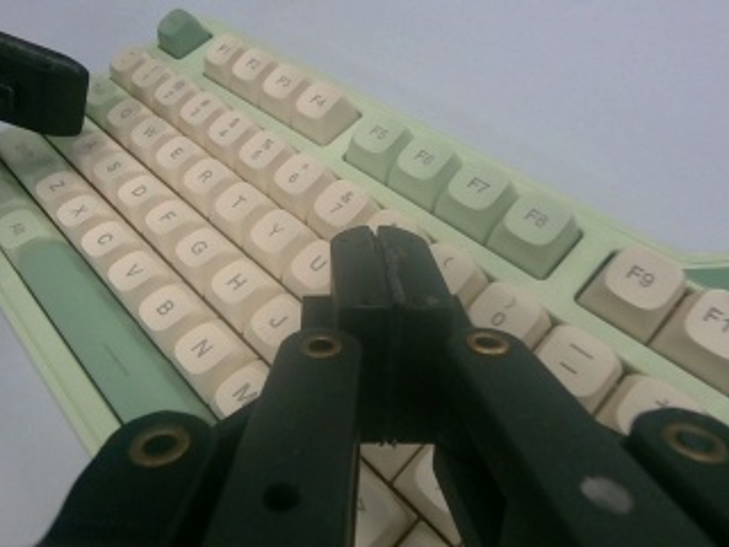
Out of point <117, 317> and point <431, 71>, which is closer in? point <117, 317>
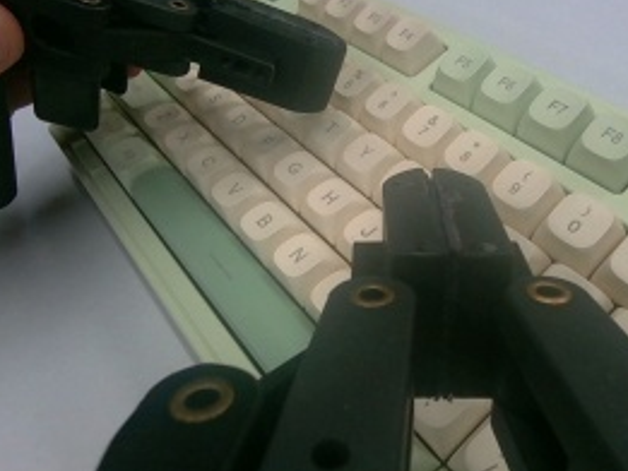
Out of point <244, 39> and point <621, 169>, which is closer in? point <621, 169>
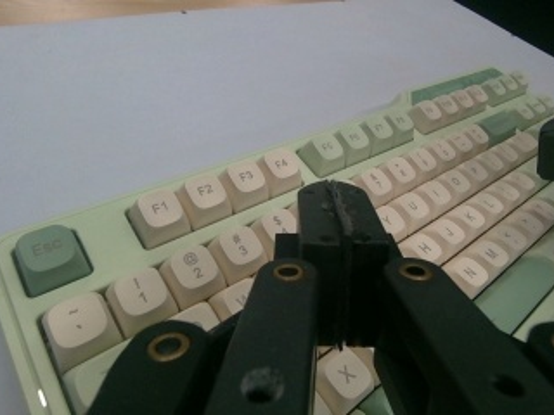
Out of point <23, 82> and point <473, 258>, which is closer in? point <473, 258>
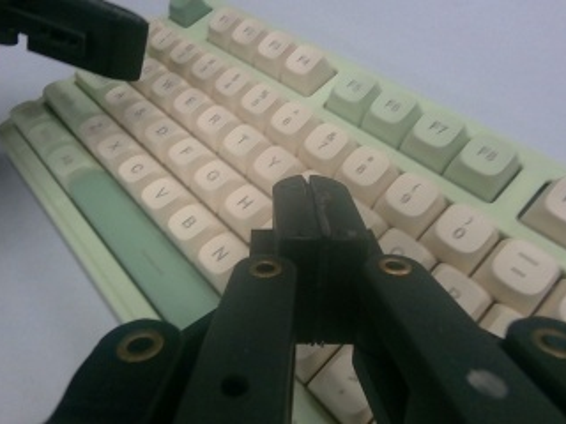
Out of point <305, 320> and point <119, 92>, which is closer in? point <305, 320>
